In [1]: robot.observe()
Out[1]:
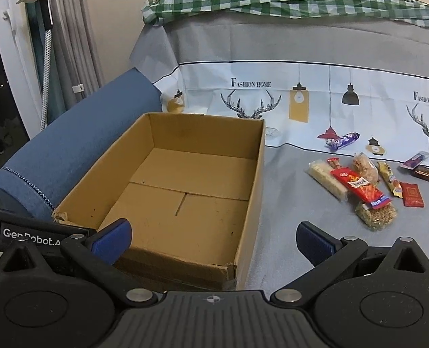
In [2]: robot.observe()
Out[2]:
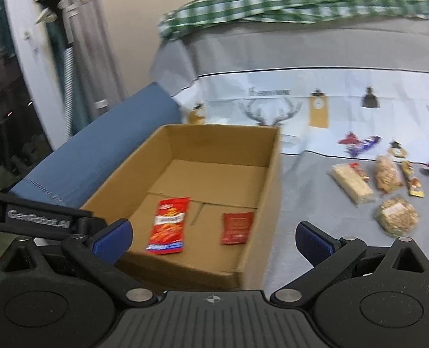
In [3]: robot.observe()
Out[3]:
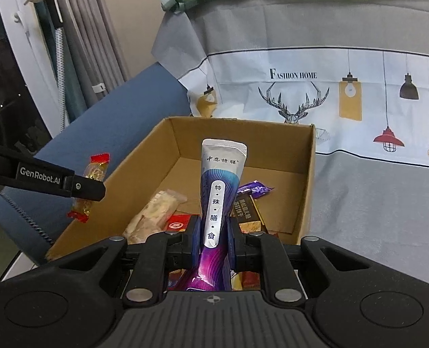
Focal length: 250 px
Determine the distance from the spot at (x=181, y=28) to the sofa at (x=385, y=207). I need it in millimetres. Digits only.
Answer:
653
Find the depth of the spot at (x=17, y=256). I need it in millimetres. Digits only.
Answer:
851
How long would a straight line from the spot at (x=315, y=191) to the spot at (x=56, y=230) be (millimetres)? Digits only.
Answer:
435
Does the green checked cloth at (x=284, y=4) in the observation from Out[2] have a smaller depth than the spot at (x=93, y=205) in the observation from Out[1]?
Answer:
no
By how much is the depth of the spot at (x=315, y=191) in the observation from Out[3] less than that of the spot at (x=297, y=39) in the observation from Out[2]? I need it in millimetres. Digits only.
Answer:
225
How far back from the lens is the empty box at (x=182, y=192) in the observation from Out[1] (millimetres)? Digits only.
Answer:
500
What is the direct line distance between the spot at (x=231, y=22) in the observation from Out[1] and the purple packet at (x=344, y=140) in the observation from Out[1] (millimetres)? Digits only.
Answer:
489
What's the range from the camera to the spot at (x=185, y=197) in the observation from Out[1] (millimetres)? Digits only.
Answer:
491
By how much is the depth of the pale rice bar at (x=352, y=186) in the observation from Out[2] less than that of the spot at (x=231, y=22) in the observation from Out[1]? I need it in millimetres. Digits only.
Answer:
221
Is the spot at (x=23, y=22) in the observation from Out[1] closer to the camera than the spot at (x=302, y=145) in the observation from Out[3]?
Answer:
no
